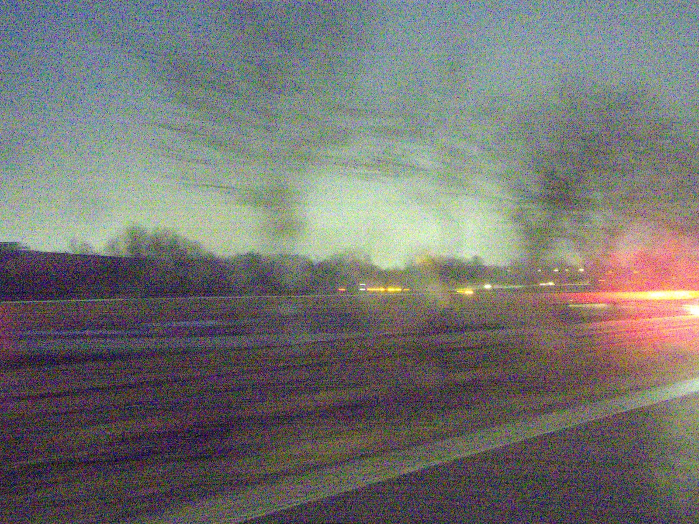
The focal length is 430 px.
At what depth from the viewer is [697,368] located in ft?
21.7

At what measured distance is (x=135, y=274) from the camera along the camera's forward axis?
6030cm

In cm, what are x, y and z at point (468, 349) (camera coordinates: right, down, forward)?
(136, 97, 501)

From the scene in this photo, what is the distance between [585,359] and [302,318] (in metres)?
5.04

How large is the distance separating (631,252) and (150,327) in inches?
758

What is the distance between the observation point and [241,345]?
53.8 ft

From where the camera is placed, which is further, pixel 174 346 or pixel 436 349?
pixel 174 346

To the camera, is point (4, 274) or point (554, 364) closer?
point (554, 364)

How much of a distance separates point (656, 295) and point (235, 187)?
26.6 feet

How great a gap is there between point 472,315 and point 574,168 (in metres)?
9.65

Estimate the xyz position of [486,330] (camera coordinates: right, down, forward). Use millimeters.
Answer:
(1616, 779, 5146)

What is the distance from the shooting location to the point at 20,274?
2089 inches

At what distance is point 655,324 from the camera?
7.36 meters

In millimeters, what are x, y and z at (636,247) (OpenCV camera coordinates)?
(11456, -563, 17747)

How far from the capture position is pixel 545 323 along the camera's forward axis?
5.74 metres

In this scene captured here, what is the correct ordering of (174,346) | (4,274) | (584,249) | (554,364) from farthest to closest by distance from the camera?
(4,274), (584,249), (174,346), (554,364)

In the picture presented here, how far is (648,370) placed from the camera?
621cm

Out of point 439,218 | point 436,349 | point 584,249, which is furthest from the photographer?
point 584,249

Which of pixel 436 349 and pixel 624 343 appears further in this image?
pixel 624 343

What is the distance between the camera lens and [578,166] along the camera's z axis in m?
11.9

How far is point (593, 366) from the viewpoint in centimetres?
650

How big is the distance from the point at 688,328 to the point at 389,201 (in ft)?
22.5

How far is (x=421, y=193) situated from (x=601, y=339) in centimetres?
560
